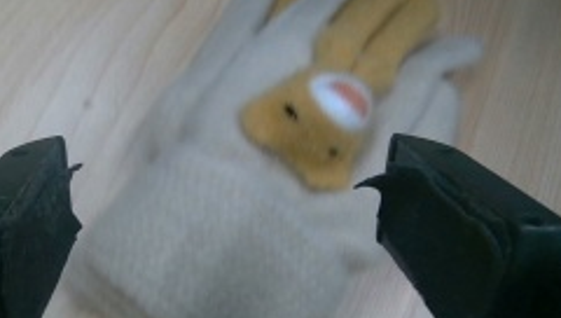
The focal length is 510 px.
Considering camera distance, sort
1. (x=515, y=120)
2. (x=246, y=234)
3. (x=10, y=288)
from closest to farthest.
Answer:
(x=10, y=288) < (x=246, y=234) < (x=515, y=120)

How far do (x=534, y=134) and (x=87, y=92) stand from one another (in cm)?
20.0

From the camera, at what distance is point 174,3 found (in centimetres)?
24.2

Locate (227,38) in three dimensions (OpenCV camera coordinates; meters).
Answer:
(-0.024, -0.053, 0.226)

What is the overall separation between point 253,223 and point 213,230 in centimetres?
1.3

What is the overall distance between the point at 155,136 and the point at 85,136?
2.9 centimetres

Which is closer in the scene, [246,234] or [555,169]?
[246,234]

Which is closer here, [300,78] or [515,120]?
[300,78]

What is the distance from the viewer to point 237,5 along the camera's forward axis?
24.1 cm

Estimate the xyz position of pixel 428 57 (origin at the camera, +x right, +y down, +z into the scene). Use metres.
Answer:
(0.064, -0.045, 0.241)

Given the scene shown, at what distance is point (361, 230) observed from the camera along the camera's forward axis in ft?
0.573

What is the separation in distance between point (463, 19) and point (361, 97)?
5.39 inches

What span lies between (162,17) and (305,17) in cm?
6.8

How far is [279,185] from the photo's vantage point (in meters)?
0.166

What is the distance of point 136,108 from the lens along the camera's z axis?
8.22 inches

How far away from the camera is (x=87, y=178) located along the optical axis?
188 mm

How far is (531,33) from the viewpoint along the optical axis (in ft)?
0.932

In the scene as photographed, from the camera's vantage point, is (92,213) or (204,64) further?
(204,64)

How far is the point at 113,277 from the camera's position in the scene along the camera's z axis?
15.3cm

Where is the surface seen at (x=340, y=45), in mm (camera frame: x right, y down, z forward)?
(22, -45, 210)

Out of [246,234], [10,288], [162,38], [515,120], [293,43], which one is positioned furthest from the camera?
[515,120]

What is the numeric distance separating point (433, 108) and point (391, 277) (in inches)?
2.91

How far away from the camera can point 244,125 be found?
0.169m
